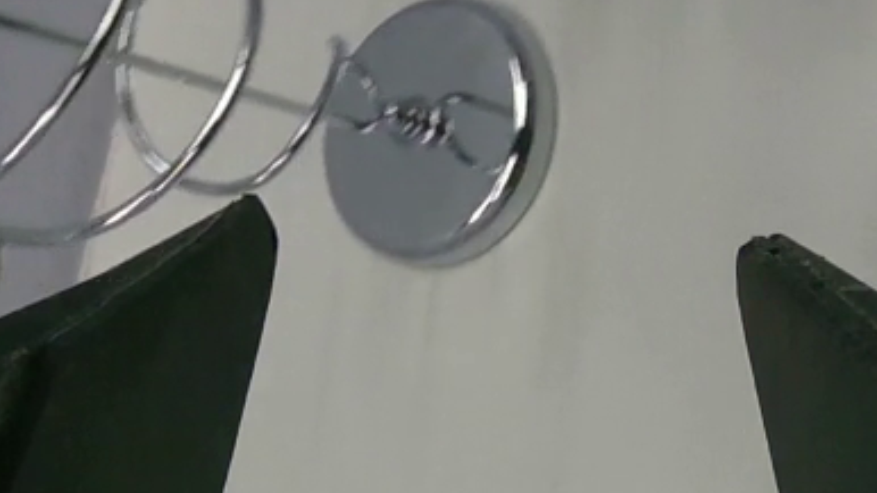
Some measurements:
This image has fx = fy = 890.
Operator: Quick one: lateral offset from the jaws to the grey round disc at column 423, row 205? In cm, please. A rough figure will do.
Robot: left: 5 cm
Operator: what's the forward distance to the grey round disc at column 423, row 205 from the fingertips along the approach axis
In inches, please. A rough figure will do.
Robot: 7 in
